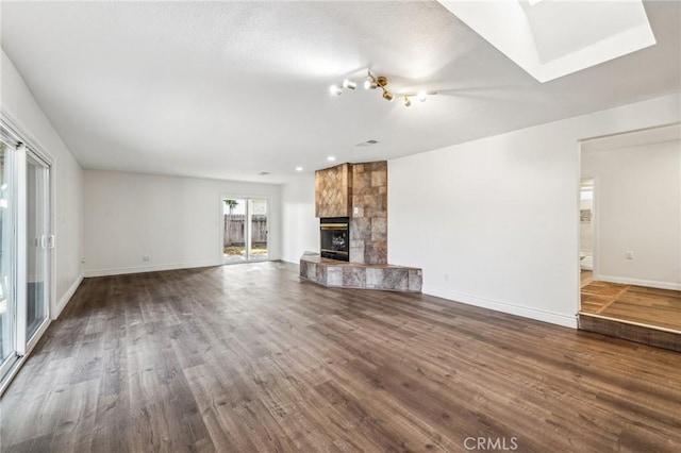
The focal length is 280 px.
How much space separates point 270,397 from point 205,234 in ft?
22.9

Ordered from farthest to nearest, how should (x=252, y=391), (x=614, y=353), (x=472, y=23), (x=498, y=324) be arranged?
(x=498, y=324) → (x=614, y=353) → (x=252, y=391) → (x=472, y=23)

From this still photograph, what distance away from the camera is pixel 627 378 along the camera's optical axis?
2305mm

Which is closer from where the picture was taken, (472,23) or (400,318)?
(472,23)

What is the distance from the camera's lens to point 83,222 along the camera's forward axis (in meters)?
6.40

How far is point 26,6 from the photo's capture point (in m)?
1.59

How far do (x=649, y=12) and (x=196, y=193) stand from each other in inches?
338

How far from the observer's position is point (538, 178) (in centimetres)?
367

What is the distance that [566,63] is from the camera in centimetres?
234

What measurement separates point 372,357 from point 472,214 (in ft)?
9.29

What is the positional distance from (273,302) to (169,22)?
368 centimetres

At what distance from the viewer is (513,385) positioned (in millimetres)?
2191

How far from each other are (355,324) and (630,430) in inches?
93.1

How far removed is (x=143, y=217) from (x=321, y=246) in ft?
15.1

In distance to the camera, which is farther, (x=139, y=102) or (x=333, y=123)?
(x=333, y=123)

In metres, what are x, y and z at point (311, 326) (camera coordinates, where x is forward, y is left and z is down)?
(3.42, 0.35, 1.22)

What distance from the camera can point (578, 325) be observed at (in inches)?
131

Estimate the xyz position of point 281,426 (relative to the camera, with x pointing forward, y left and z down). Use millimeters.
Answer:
(1754, 366, 1245)

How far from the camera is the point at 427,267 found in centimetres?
500

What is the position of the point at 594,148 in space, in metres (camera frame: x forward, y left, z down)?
(5.13, -4.61, -1.42)

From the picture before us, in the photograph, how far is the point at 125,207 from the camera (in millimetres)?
6953

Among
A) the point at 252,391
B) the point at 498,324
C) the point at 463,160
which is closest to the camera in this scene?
the point at 252,391

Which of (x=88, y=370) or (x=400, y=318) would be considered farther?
(x=400, y=318)
